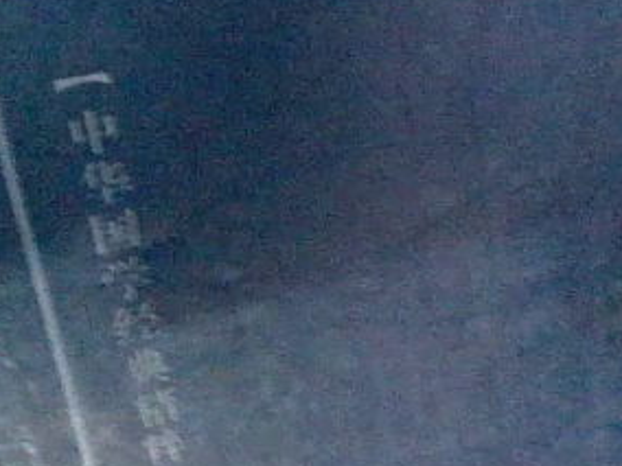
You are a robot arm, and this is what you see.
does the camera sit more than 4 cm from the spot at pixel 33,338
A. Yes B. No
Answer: A.
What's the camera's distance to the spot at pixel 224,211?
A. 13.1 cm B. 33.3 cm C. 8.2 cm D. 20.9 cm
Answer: C.
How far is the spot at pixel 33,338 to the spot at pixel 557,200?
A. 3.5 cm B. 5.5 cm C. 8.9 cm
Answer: B.
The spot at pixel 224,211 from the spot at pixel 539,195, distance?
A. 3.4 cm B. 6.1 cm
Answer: A.
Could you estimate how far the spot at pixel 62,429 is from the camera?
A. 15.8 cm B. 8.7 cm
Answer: B.
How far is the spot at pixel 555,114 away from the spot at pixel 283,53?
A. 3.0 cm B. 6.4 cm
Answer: A.
